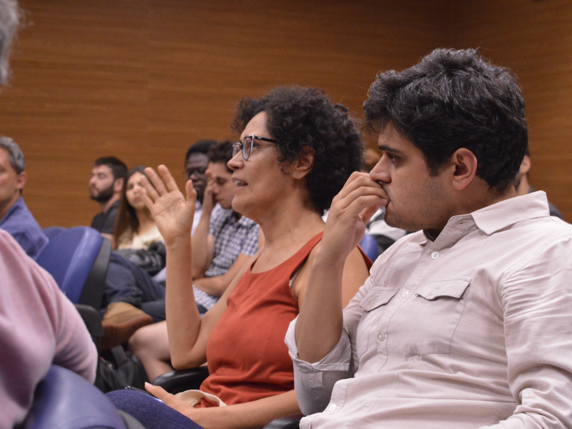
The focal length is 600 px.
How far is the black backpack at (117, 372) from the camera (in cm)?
264.6
